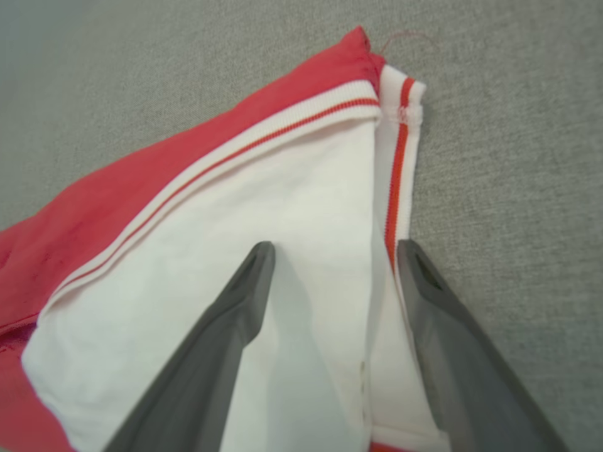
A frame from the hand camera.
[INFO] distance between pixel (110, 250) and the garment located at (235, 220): 0.07m
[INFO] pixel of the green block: can't see any green block
